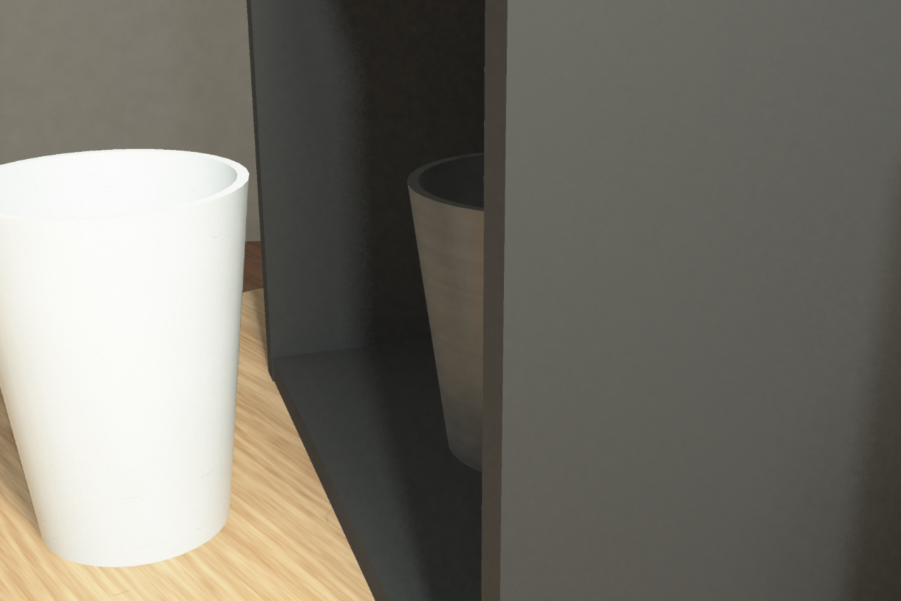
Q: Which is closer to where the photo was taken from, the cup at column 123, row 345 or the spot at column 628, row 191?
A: spot at column 628, row 191
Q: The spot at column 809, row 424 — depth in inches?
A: 8.3
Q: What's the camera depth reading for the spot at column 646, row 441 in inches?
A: 7.9
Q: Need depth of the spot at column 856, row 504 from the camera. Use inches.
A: 8.7
